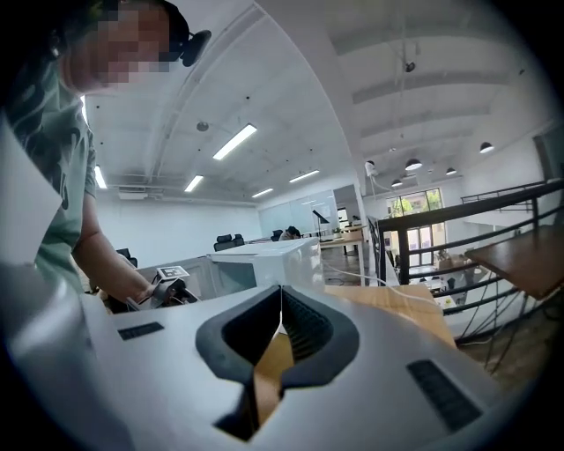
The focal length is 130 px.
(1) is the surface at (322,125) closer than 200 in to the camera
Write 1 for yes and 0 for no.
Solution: 1
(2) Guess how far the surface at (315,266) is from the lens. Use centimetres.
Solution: 48.9
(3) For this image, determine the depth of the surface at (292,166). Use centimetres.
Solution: 559.5
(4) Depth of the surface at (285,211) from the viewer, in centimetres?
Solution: 626.4
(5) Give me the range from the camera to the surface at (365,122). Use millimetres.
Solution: 2860
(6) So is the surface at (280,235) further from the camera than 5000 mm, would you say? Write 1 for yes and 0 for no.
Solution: 0
